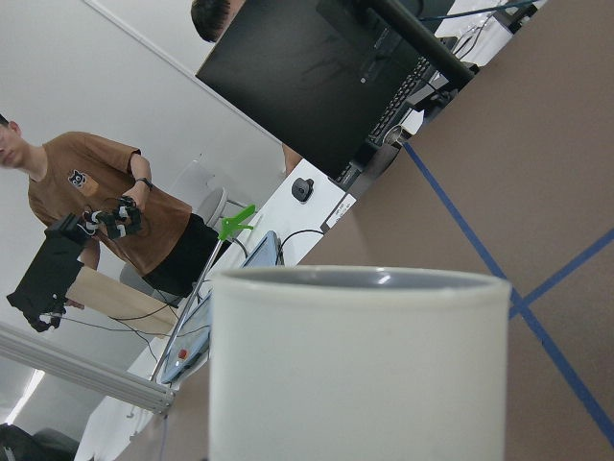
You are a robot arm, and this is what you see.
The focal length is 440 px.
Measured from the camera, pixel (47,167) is 198.5 centimeters away.
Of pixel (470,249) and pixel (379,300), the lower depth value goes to pixel (379,300).
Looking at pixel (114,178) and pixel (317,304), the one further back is pixel (114,178).
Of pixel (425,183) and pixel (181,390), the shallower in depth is pixel (425,183).
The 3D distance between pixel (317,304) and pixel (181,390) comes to 104.9 centimeters.
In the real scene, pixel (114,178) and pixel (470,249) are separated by 182.5 centimeters, point to point.
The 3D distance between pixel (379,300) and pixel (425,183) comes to 60.3 centimeters.
